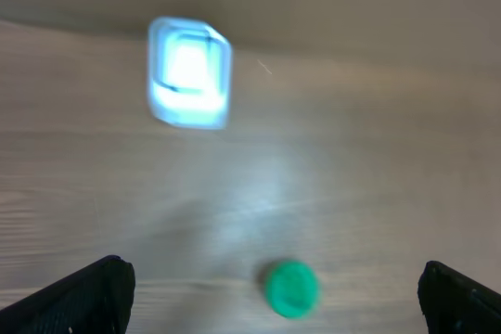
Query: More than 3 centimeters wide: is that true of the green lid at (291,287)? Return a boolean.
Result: true
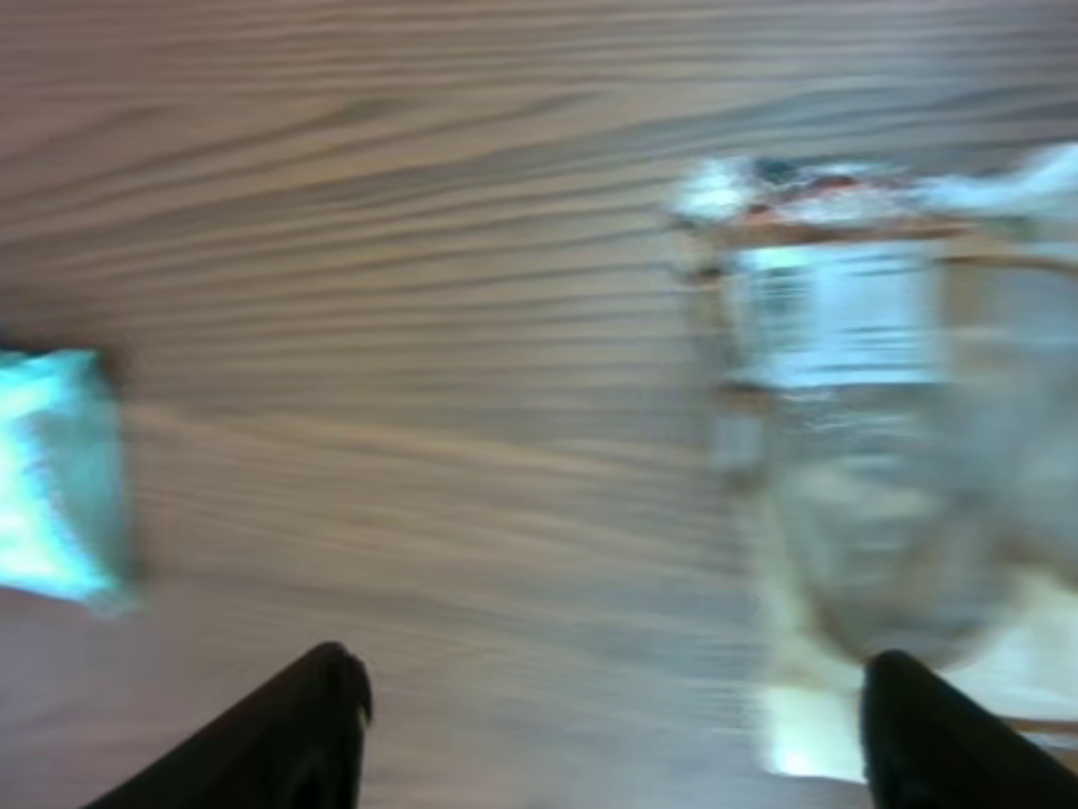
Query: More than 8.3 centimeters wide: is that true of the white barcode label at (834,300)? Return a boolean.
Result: false
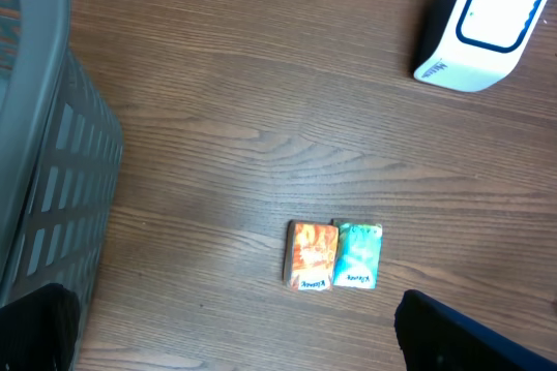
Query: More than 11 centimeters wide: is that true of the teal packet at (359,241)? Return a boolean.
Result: false
